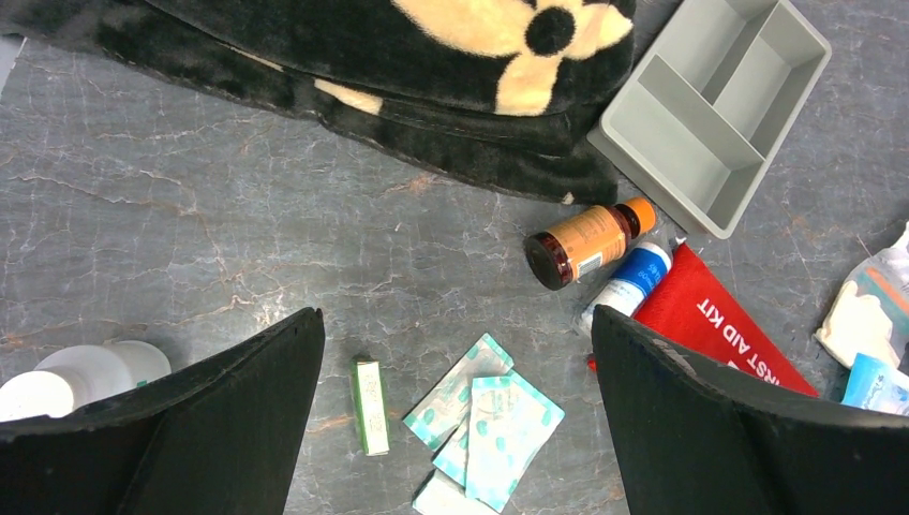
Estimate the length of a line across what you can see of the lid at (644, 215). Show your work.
Actual span ≈ 2.6 cm
Opposite edges: (633, 199), (652, 227)
Apparent span = √((652 - 633)² + (227 - 199)²) = 34 px
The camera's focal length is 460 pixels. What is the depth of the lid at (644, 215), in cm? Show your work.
Distance = focal length · actual span / apparent span = 460 · 2.6 / 34 = 35.2 cm
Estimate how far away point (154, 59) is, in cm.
30.3
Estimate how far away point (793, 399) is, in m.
0.076
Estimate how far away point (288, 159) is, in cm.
32.5
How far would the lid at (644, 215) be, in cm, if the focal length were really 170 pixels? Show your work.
Distance = focal length · actual span / apparent span = 170 · 2.6 / 34 = 13.0 cm
